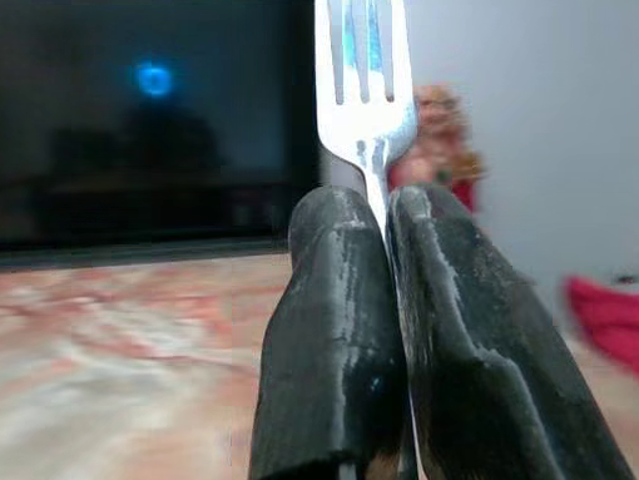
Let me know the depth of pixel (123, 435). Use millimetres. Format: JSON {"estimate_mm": 372}
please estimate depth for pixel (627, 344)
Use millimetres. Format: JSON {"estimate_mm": 809}
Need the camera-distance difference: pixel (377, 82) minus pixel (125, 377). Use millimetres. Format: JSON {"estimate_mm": -329}
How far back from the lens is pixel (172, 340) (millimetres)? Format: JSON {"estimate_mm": 516}
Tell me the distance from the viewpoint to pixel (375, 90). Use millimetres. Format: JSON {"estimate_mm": 120}
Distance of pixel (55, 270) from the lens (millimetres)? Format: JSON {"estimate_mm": 805}
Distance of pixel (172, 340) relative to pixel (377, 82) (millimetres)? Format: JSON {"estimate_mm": 450}
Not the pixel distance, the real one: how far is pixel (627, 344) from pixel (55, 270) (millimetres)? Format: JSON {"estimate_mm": 915}
